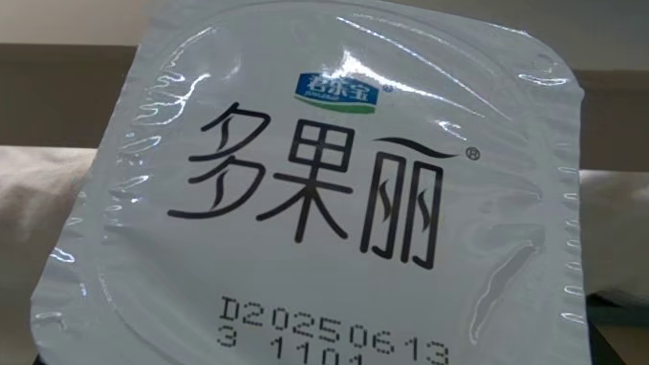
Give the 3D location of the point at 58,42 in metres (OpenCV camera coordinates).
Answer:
(-0.164, -0.087, 0.369)

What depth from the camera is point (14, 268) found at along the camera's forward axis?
70.4 cm

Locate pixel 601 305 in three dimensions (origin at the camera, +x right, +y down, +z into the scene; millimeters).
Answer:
(346, 155, 837)

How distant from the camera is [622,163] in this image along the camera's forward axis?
469 millimetres

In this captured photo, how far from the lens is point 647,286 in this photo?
2.585 ft

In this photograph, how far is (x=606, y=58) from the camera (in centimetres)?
40.8

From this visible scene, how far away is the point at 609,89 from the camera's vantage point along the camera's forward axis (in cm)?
41.3

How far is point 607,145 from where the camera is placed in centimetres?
45.3

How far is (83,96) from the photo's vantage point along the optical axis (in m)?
0.404

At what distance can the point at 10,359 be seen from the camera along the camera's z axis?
0.740 m

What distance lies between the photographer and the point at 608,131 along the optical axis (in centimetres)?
44.3
